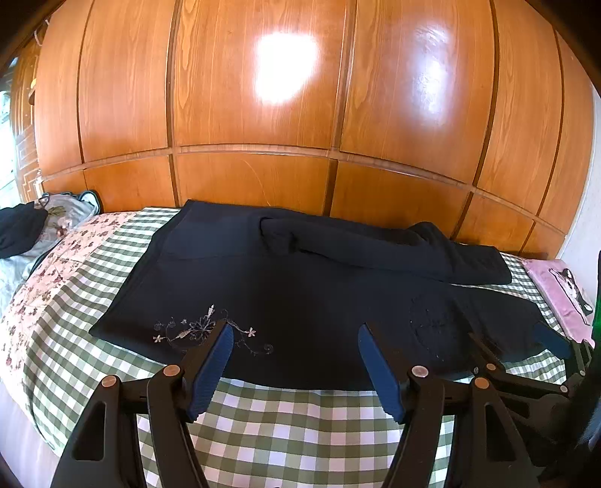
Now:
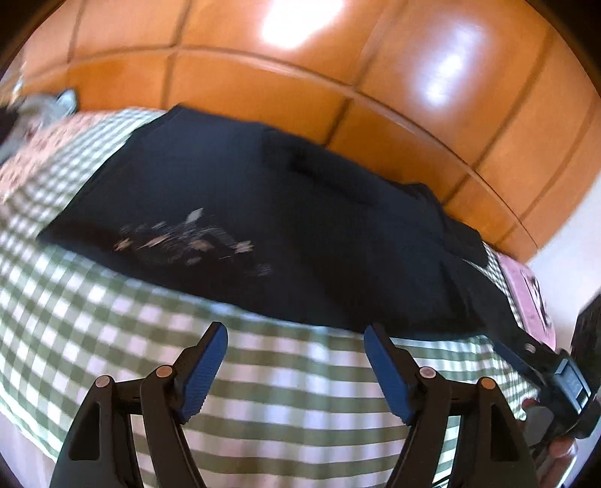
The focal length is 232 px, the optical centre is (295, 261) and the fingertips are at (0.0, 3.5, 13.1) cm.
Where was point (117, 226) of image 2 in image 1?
[152, 324]
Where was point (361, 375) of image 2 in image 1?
[358, 426]
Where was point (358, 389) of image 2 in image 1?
[356, 438]
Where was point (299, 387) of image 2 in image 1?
[299, 438]
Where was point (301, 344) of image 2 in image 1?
[302, 405]
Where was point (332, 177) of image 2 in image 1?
[326, 250]
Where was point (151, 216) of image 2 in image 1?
[177, 313]
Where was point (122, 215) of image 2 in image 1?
[155, 314]
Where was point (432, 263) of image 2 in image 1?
[439, 305]
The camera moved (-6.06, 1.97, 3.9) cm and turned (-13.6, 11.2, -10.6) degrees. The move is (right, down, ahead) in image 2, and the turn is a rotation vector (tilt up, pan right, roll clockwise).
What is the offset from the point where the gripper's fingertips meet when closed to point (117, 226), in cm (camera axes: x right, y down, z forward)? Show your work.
Match in image 1: (152, 324)
Lens distortion: too large to triangulate
Depth by eye ≈ 17.2 cm
Right of the camera ≈ -17.2 cm
Down from the camera ≈ -3.4 cm
Offset = (right, down, depth) - fingertips = (-17.2, -3.4, 17.2) - (0.0, 3.5, 13.1) = (-17.2, -6.9, 4.1) cm
Between the fingers? no
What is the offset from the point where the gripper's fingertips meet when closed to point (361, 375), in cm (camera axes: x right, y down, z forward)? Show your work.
Match in image 1: (358, 426)
Lens distortion: large, but it mostly cancels out here
Corrected for the turn = (358, 426) rotated by (13.6, -11.2, 10.6) degrees = (284, 355)
Parallax in x = 284 - 361 = -77 px
Pixels from centre = 284 - 295 = -11 px
Depth = (focal length × move right - pixels from centre × move ahead) / parallax = (232 × (-6.06) - (-11) × 3.9) / (-77) = (-1405.92 - (-42.9)) / (-77) = -1363.02 / (-77) = 17.7 cm
Right of the camera ≈ 5.7 cm
Down from the camera ≈ 9.8 cm
Offset = (right, down, depth) - fingertips = (5.7, 9.8, 17.7) - (0.0, 3.5, 13.1) = (5.7, 6.3, 4.6) cm
Between the fingers? no
